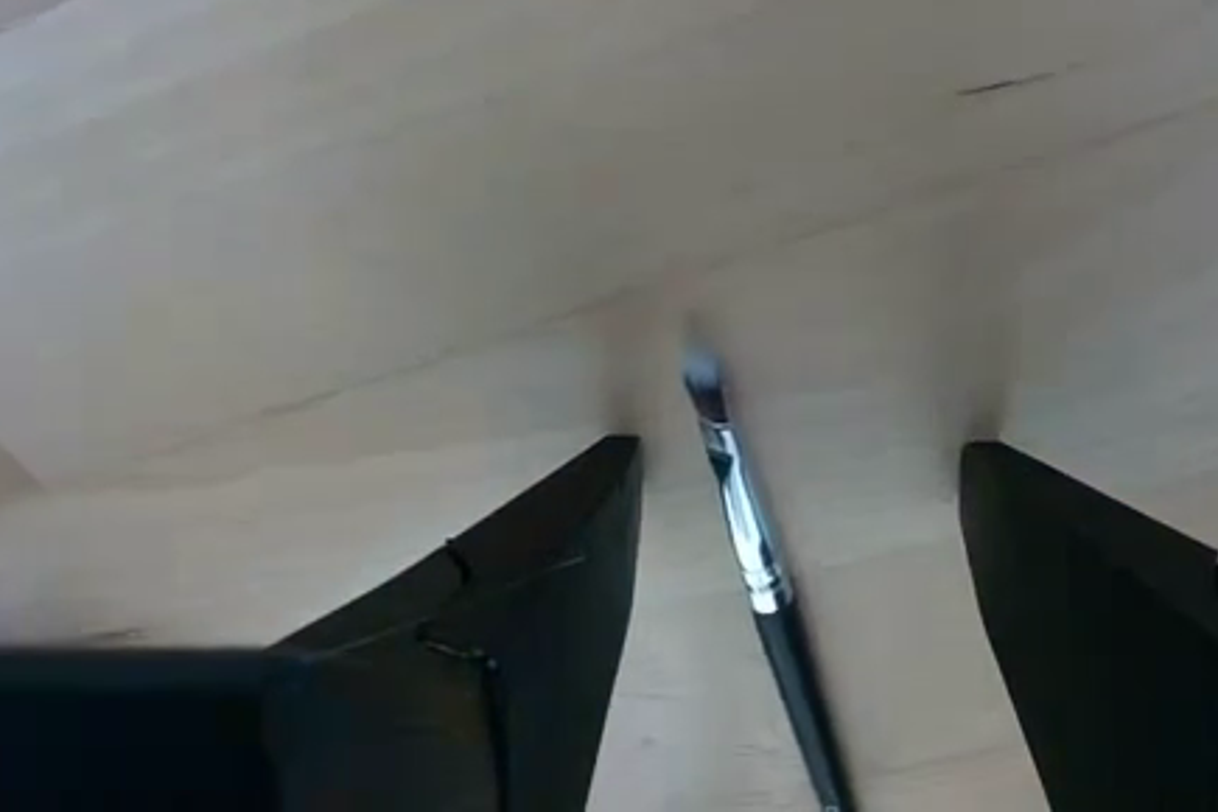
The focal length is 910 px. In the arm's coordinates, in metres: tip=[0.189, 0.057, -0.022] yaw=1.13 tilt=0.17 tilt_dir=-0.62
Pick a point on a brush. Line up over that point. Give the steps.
Brush: at (751, 561)
Spot straight below the gripper: (800, 475)
Gap right in the picture ~ -0.005 m
Gap up in the picture ~ -0.005 m
Picture right, in the arm's axes = (cos(yaw), sin(yaw)) = (cos(1.13), sin(1.13)) = (0.427, 0.904)
Picture up, in the arm's axes = (-sin(yaw), cos(yaw)) = (-0.904, 0.427)
Move = gap right * picture right + gap up * picture up = -0.005 * (0.427, 0.904) + (-0.005) * (-0.904, 0.427) = (0.002, -0.007) m
Target = tip + move = (0.189, 0.057) + (0.002, -0.007) = (0.191, 0.050) m
Length of the move = sqrt(0.002**2 + (-0.007)**2) = 0.007 m
Lined up before the move (within 0.02 m)? 0.007 < 0.02, so yes
